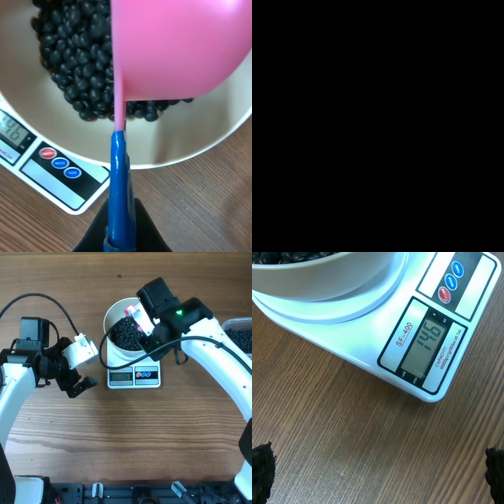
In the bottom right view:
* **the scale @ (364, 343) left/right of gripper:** Left
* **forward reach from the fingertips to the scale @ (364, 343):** 4.2 in
